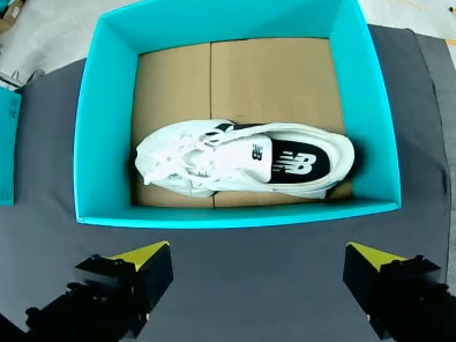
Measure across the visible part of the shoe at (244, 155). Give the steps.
Real size ≈ 7.3 cm
Edge pixels: (244, 190), (245, 125)
Apparent size = √((245 − 244)² + (190 − 125)²) = 65 px
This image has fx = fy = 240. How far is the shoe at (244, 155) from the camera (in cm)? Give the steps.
Depth = focal length × real size ÷ apparent size = 240 × 7.3 ÷ 65 = 27.0 cm
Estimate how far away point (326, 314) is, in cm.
33.4
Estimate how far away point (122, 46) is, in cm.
33.2
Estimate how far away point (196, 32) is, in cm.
35.4
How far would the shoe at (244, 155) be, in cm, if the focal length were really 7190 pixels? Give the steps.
Depth = focal length × real size ÷ apparent size = 7190 × 7.3 ÷ 65 = 807.5 cm
